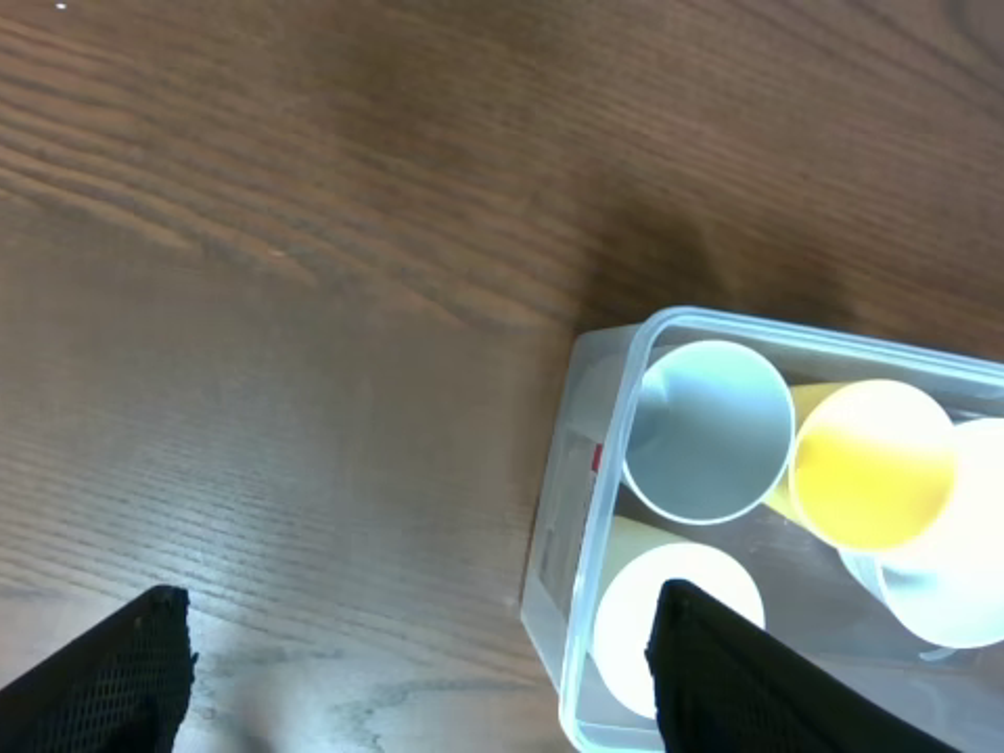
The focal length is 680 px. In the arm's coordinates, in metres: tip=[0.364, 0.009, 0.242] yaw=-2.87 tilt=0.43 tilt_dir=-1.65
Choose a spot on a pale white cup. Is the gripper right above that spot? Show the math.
Pale white cup: at (971, 582)
Going straight down, the gripper lands at: (327, 414)
Error right in the image ~ 0.345 m
Error up in the image ~ -0.089 m
Image right, in the arm's axes = (cos(yaw), sin(yaw)) = (cos(-2.87), sin(-2.87)) = (-0.963, -0.268)
Image up, in the arm's axes = (-sin(yaw), cos(yaw)) = (0.268, -0.963)
Move = error right * image right + error up * image up = 0.345 * (-0.963, -0.268) + (-0.089) * (0.268, -0.963) = (-0.356, -0.007) m
Target = tip + move = (0.364, 0.009) + (-0.356, -0.007) = (0.008, 0.002) m
Distance to move = sqrt((-0.356)**2 + (-0.007)**2) = 0.356 m
Lined up (within 0.02 m)? 0.356 >= 0.02, so no
